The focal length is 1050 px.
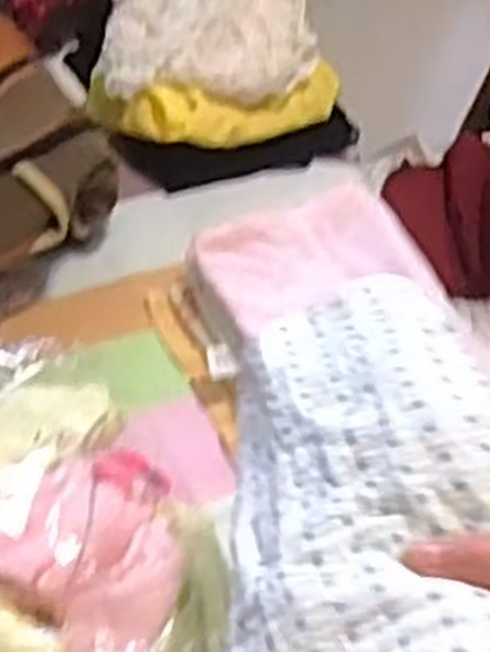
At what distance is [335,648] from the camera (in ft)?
1.395

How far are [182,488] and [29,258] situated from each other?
0.308m

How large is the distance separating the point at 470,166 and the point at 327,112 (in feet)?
2.454

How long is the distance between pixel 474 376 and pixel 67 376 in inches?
17.64

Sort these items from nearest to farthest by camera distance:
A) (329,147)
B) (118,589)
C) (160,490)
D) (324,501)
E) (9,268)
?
(324,501)
(118,589)
(160,490)
(9,268)
(329,147)

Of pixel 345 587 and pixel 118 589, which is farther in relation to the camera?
pixel 118 589

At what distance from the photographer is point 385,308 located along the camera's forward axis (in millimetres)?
592

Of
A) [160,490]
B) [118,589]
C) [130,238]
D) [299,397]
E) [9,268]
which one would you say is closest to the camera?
[299,397]

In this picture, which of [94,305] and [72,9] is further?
[72,9]

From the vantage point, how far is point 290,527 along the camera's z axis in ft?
1.608

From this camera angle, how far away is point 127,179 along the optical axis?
1.183 m

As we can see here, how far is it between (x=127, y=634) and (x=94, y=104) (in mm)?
721

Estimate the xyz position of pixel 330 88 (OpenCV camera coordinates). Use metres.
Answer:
(0.097, -0.273, 1.258)

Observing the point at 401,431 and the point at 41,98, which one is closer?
the point at 401,431

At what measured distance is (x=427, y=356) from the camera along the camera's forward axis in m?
0.522

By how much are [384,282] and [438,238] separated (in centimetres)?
122.0

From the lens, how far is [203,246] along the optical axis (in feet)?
3.357

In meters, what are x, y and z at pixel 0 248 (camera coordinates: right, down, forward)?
(-0.237, -0.076, 1.010)

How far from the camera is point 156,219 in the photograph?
3.782 feet

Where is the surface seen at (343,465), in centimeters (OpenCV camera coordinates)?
(4.6, 6.5, 49.2)

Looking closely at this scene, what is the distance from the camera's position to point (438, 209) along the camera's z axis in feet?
6.085

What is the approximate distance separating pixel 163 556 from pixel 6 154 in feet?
1.539

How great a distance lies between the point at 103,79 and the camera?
47.98 inches
